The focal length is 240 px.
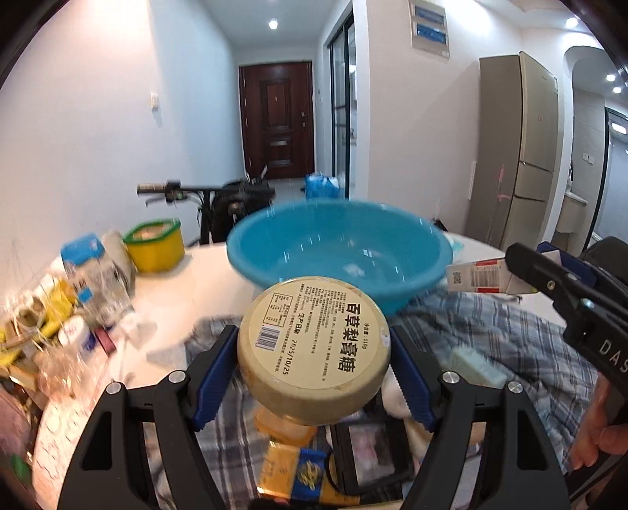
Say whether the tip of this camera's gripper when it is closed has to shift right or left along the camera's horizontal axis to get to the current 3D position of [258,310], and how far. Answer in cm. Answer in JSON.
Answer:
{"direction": "left", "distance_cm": 2.5}

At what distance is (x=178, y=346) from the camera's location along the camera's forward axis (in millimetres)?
272

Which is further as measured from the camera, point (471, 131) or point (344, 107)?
point (344, 107)

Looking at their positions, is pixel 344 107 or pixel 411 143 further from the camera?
pixel 344 107

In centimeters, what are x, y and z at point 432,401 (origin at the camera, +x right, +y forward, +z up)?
(3.8, 6.2, -4.4)

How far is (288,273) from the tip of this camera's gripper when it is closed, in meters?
0.308

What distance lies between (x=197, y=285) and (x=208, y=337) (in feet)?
0.492

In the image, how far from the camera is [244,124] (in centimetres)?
338.9

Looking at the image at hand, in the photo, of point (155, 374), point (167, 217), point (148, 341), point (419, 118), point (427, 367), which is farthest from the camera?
point (419, 118)

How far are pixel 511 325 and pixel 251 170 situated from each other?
13.722 ft

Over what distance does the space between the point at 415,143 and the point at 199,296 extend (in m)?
1.643

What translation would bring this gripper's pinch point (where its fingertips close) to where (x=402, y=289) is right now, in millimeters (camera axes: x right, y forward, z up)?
(90, 100, 10)

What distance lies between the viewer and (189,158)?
4.879 ft

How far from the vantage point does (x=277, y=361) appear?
0.088 meters

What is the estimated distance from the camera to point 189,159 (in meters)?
1.486

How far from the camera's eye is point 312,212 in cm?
50.2

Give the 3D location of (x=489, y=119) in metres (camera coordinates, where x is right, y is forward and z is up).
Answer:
(1.302, 1.176, 1.078)

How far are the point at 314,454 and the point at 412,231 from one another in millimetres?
387

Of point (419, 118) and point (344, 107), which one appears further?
point (344, 107)

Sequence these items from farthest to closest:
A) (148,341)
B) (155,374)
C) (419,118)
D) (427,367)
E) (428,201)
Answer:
(428,201) > (419,118) > (148,341) > (155,374) > (427,367)

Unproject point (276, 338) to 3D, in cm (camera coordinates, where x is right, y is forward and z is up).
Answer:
(-1.5, 9.5, -3.0)

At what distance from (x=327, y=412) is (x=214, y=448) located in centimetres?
18.1

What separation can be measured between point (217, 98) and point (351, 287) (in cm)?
280.0

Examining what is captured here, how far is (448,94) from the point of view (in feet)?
3.956

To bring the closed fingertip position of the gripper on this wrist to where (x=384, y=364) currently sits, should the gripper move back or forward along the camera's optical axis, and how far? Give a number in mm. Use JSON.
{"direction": "back", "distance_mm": 41}

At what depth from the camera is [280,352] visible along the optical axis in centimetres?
9.1

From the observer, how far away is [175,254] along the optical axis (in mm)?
468
